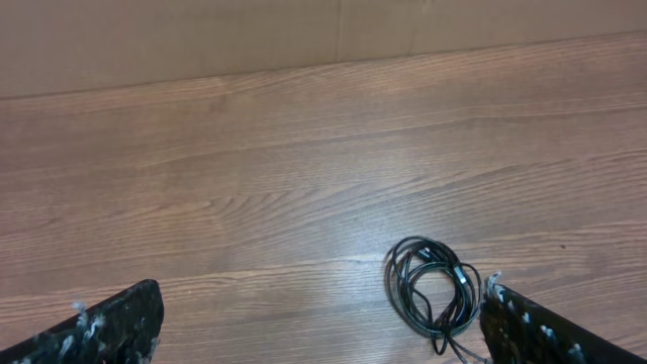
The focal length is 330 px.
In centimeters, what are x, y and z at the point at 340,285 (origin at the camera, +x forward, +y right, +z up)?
(51.4, 2.4, -16.1)

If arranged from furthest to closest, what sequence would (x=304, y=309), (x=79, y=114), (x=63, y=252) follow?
(x=79, y=114) → (x=63, y=252) → (x=304, y=309)

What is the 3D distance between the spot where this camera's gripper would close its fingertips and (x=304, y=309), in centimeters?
43.9

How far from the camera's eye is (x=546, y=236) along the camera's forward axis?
53.4 centimetres

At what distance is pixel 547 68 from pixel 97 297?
2.969 feet

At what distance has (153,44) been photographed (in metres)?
0.560

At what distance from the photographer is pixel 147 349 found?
0.089 m

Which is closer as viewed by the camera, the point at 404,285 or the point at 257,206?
the point at 404,285

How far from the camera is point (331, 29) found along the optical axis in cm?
57.6

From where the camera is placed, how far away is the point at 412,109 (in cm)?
61.6

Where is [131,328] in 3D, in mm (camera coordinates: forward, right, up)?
(81, -48, -36)

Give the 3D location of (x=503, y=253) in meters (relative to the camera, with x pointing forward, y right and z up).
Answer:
(0.526, 0.289, -0.114)

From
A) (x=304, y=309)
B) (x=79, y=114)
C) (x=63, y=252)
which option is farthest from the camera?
(x=79, y=114)

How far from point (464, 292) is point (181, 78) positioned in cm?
63.7

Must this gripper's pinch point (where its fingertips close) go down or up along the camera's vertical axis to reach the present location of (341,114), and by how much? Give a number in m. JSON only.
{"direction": "up", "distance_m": 0.160}

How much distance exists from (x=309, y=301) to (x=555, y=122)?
547mm

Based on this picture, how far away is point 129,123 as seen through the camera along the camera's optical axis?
61.4 centimetres

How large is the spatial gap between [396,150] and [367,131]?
6.3 centimetres

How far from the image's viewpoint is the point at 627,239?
531 millimetres

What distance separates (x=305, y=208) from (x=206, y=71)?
335mm

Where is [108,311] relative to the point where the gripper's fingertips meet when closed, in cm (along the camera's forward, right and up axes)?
(-2.3, -4.7, 0.5)

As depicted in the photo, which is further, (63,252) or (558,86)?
(558,86)

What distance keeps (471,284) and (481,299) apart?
26 millimetres

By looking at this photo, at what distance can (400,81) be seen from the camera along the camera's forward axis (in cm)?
63.7

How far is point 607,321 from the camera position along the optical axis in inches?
19.32

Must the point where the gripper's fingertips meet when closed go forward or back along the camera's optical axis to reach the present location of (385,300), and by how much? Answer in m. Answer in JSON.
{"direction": "forward", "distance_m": 0.410}
